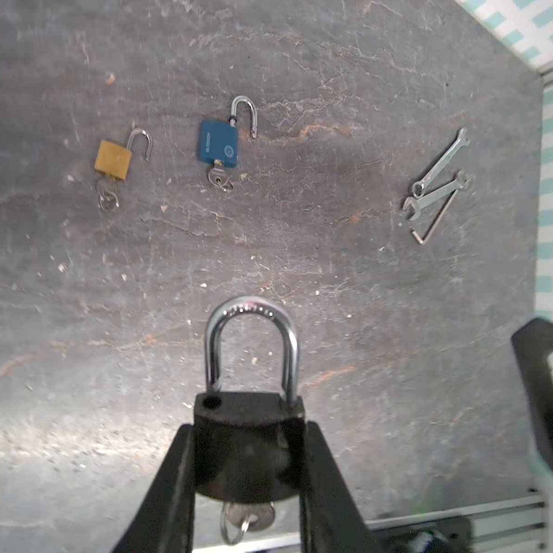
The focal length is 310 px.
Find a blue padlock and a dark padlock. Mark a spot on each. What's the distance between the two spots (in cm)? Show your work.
Blue padlock: at (217, 143), depth ≈ 29.3 cm
Dark padlock: at (248, 425), depth ≈ 8.3 cm
Offset in the image plane ≈ 15.2 cm
Depth offset = 29.3 - 8.3 = 21.0 cm
Total distance = √(offset in the image plane² + depth offset²) = √(15.2² + 21.0²) = 25.9 cm
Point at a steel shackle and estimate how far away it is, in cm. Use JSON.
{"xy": [245, 304], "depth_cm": 9.7}
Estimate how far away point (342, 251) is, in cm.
36.7
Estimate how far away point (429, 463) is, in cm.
41.0
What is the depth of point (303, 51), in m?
0.357
